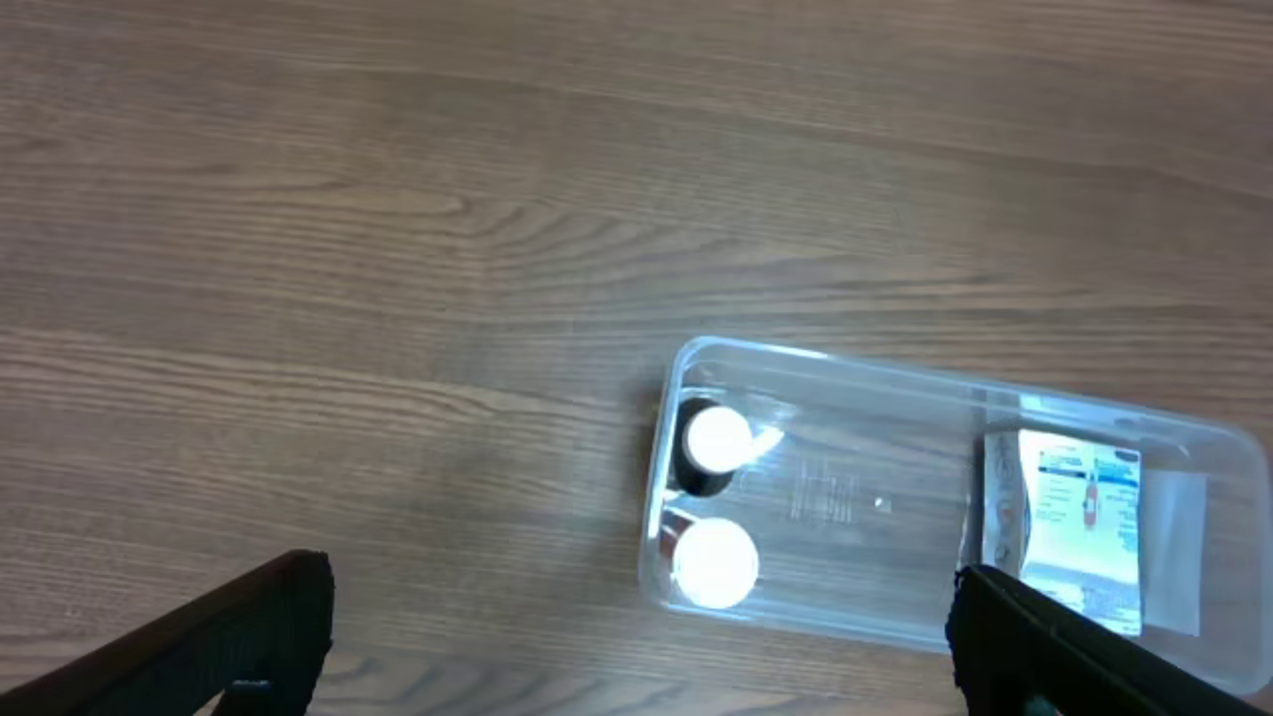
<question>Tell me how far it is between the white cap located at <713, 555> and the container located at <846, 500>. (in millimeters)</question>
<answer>about 185 mm</answer>
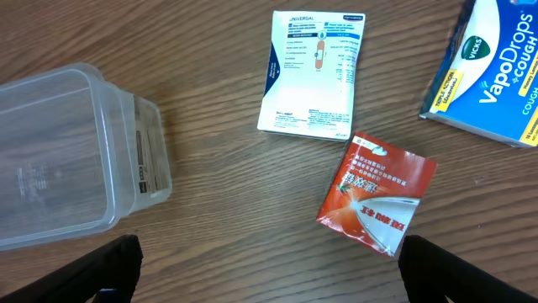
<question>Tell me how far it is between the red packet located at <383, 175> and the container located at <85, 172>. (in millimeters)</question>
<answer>about 333 mm</answer>
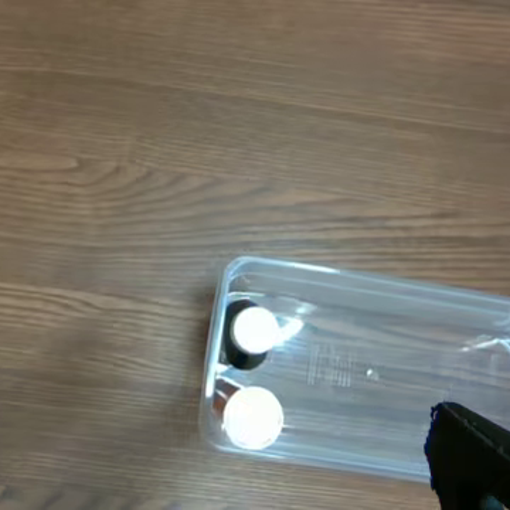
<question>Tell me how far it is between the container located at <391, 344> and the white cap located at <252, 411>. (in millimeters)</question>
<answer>about 217 mm</answer>
